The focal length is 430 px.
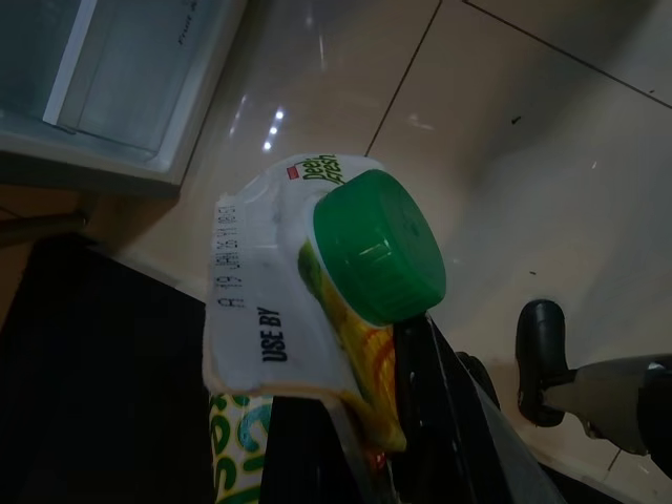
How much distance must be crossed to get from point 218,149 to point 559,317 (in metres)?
0.586

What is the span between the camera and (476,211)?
2.162ft

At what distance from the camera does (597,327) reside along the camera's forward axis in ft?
2.227

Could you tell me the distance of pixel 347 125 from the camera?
64.6 centimetres

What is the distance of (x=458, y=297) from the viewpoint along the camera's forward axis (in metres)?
0.676

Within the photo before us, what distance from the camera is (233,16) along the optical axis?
1.904 ft

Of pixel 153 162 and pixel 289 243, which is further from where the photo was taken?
pixel 153 162

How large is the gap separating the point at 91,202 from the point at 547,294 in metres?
0.739

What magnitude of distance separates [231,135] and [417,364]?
639 millimetres

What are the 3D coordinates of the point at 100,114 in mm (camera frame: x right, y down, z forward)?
(-248, -141, 440)

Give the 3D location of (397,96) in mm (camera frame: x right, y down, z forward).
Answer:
(87, -233, 640)

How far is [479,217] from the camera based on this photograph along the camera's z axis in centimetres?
66.0

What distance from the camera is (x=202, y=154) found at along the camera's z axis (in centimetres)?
65.8

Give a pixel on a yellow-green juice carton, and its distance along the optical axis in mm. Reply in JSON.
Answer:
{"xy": [261, 316], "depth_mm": 64}

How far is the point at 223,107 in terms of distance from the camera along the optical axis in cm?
64.6

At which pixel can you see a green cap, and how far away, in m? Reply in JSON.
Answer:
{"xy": [378, 247], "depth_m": 0.068}

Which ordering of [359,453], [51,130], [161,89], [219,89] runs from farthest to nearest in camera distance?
[219,89] > [161,89] > [51,130] > [359,453]

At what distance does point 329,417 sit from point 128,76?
1.639ft

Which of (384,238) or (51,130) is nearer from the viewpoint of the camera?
(384,238)
